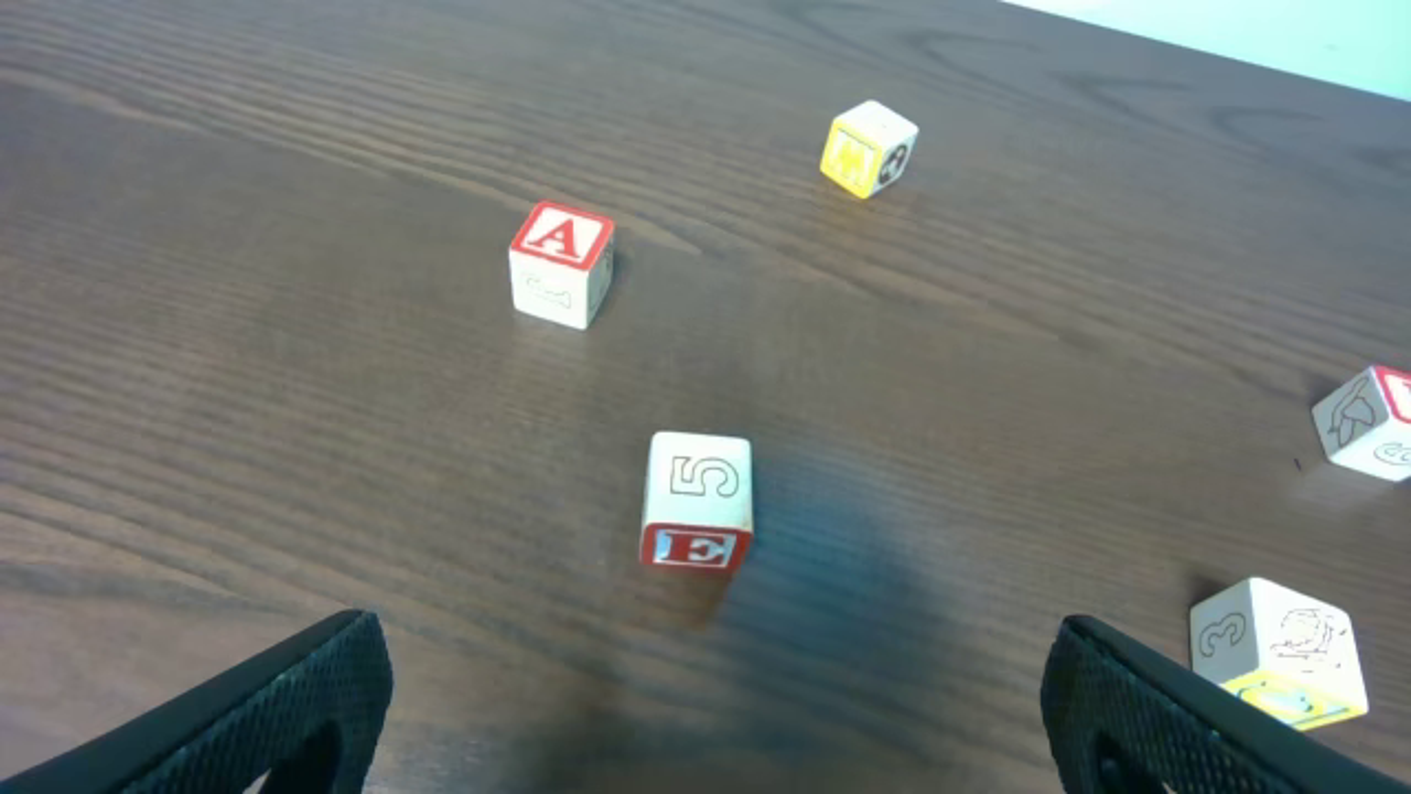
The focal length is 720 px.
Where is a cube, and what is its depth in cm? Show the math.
Position in the image: (561, 250)
Opposite edges: (544, 319), (575, 211)
Size in the image = sqrt((575 - 544)**2 + (319 - 211)**2) = 112 px
Real size ~ 4.1 cm
Depth = focal length * real size / size in the image = 720 * 4.1 / 112 = 26.4 cm
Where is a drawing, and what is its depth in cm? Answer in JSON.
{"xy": [1226, 627], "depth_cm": 21.7}
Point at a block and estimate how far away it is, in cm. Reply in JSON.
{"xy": [1271, 638], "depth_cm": 20.4}
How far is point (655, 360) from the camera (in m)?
0.268
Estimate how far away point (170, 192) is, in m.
0.282
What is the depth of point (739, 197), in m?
0.334
